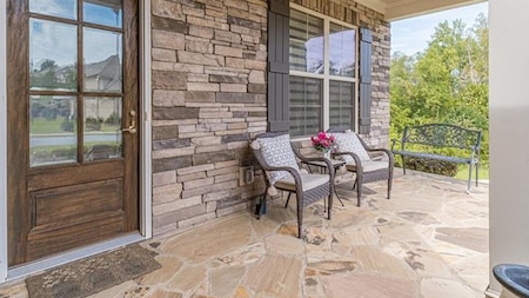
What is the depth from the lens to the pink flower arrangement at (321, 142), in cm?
343.0
